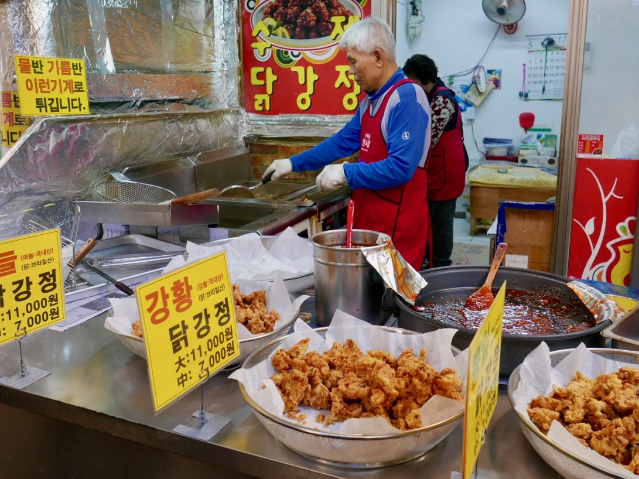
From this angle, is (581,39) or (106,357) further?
(581,39)

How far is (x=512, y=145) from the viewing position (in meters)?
6.95

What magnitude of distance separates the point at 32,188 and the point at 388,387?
218 centimetres

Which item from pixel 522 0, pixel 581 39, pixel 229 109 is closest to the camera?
pixel 581 39

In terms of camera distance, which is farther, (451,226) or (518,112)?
(518,112)

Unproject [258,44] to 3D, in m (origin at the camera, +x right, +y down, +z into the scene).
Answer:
(-0.42, -1.35, 4.15)

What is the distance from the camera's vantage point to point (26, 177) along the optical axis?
2648mm

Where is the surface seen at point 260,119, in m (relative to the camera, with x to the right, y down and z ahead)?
(-0.42, -0.85, 4.26)

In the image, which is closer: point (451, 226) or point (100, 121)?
point (100, 121)

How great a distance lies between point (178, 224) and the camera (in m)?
2.42

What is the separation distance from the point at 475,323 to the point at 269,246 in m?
0.84

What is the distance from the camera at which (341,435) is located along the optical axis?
0.97 metres

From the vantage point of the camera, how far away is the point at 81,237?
2.81 metres

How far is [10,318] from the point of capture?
136cm

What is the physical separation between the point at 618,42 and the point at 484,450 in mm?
2821

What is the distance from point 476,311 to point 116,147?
2.21 metres

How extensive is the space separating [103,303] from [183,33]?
91.3 inches

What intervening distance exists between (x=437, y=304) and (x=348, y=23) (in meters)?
2.75

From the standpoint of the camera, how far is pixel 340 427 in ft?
3.51

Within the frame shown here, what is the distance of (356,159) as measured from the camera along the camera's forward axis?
13.6 feet

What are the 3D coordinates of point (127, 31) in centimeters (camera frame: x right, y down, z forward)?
(-100, -109, 316)

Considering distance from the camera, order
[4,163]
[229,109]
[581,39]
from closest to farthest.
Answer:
[4,163]
[581,39]
[229,109]

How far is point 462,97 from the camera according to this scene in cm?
711
